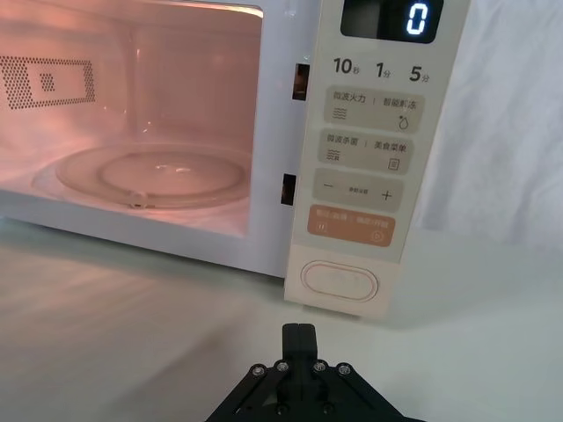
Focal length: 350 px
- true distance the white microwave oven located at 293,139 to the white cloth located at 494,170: 406 millimetres
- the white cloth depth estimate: 503 millimetres
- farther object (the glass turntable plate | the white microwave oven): The glass turntable plate
